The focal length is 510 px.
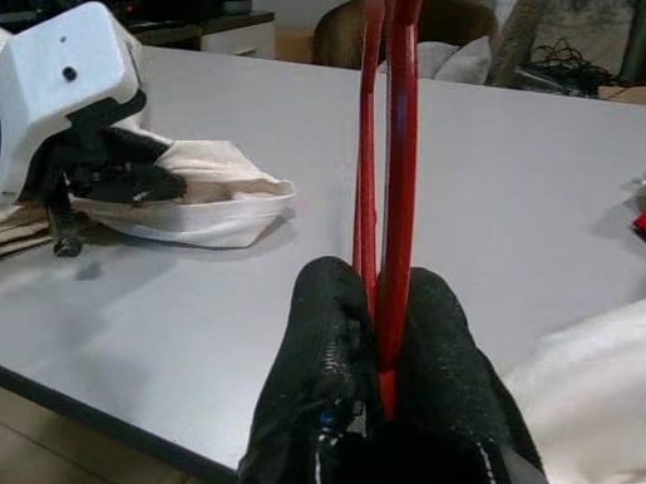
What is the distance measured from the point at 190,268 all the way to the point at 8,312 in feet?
0.305

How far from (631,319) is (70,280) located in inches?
10.74

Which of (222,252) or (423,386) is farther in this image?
(222,252)

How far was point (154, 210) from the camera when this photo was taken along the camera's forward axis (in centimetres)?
32.3

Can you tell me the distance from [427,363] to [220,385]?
0.175 m

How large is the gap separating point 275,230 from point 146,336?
0.387 feet

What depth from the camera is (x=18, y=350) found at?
0.786 ft

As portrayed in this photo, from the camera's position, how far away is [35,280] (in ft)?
0.927

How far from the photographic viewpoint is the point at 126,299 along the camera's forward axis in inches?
10.70

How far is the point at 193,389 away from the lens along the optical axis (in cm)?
22.0

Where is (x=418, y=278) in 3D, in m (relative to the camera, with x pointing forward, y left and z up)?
(0.084, -0.016, -0.006)

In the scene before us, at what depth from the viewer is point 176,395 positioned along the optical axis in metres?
0.218

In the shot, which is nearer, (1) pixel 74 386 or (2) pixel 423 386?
(2) pixel 423 386

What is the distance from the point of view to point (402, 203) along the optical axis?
67 millimetres

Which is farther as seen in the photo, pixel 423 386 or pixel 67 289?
pixel 67 289

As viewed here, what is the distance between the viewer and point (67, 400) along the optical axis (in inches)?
8.61

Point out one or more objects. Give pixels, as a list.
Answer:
- red bar (403, 113)

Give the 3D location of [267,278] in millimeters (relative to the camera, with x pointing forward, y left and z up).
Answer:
(291, 32, -22)
